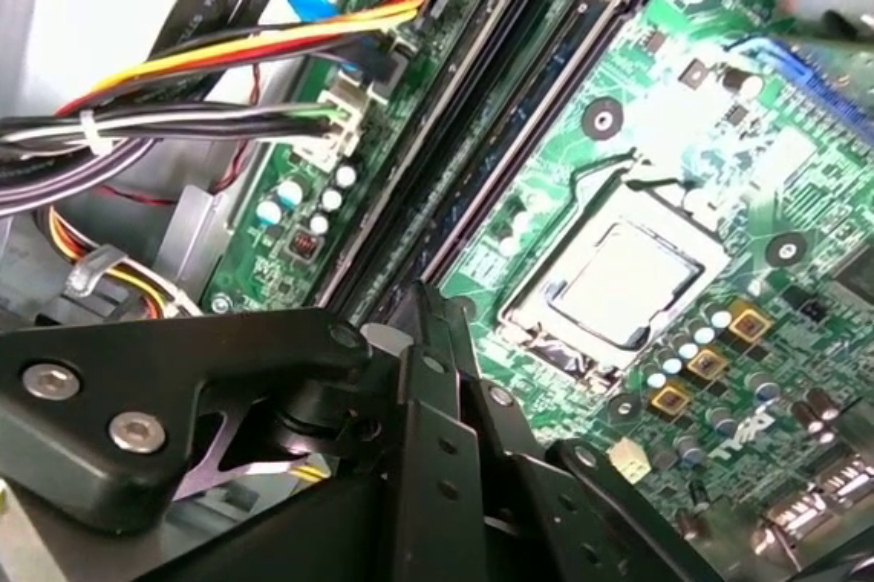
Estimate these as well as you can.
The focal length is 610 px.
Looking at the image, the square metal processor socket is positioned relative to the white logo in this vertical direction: up.
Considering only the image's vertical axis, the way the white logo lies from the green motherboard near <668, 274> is down.
